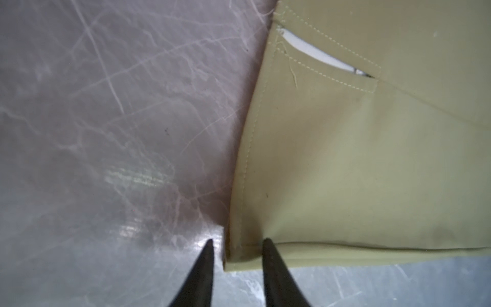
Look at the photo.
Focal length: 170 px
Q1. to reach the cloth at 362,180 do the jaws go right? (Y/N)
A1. Y

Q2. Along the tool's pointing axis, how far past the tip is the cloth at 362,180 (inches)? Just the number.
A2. 1.6

